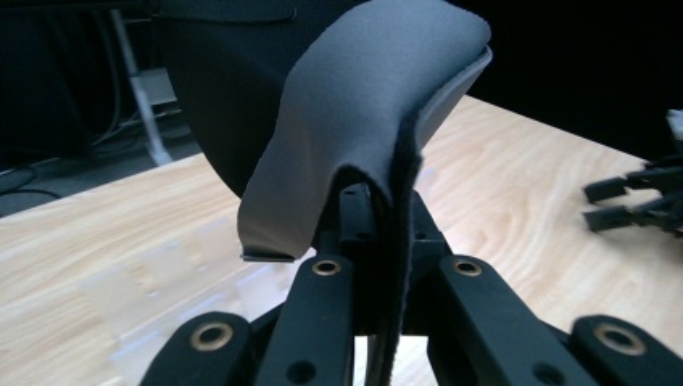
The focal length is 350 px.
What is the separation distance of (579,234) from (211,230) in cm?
38.9

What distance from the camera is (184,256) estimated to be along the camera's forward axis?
1.070 feet

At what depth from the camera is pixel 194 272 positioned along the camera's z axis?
313 mm

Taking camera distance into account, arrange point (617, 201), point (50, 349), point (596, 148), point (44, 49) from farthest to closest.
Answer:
1. point (44, 49)
2. point (596, 148)
3. point (617, 201)
4. point (50, 349)

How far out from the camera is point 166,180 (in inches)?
16.72

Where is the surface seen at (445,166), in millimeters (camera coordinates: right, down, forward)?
(140, -36, 472)

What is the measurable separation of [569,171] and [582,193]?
0.05m

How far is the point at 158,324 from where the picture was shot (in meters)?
0.28

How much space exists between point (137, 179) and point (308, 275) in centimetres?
43.0

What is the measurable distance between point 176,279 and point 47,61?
122.6 centimetres

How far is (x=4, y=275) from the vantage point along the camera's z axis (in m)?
0.30

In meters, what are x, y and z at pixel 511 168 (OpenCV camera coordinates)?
(0.231, -0.035, 0.475)

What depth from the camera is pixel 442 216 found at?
15.44 inches

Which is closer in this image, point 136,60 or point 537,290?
point 537,290

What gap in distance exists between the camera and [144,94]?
1.40m

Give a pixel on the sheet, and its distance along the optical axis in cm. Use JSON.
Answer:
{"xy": [363, 103], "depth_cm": 7.4}

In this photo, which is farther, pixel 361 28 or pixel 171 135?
pixel 171 135

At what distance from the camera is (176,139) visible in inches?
65.62
